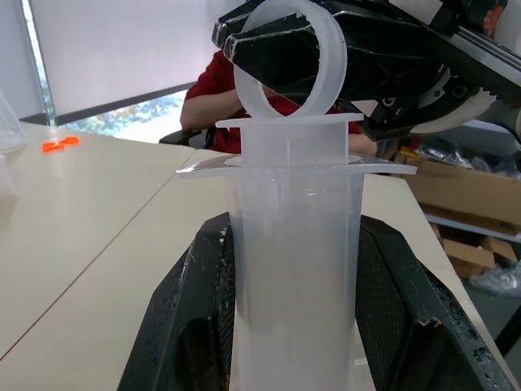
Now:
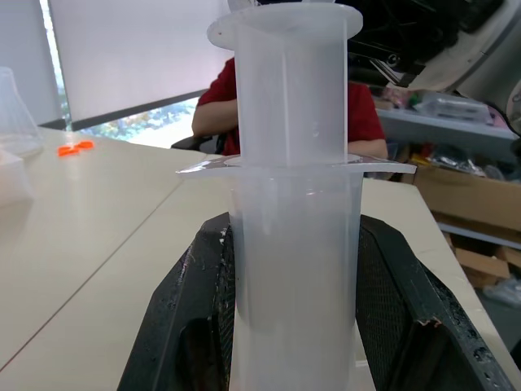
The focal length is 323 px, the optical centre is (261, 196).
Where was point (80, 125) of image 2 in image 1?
[65, 119]
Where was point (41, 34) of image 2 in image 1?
[20, 27]
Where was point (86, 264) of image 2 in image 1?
[74, 263]
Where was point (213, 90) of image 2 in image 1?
[201, 82]
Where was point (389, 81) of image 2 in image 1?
moved
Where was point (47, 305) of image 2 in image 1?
[34, 306]
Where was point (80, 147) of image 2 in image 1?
[65, 143]
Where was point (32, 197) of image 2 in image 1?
[15, 195]
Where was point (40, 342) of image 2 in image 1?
[26, 346]
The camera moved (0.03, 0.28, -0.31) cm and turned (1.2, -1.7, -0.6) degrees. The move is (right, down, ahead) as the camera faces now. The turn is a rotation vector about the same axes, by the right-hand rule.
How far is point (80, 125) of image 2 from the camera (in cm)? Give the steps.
In image 1: (65, 119)
Lens distortion: small
Without the rotation = (65, 119) rotated by (-1.2, 1.7, 0.6) degrees = (80, 125)
Shift in x = 80 − 80 = 0 px, too small to triangulate
Depth ≈ 87.8 cm
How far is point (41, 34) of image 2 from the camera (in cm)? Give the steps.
In image 1: (20, 27)
Lens distortion: small
Without the rotation = (20, 27) rotated by (-1.2, 1.7, 0.6) degrees = (39, 37)
Shift in y = 37 − 34 = 3 px, too small to triangulate
Depth ≈ 76.0 cm
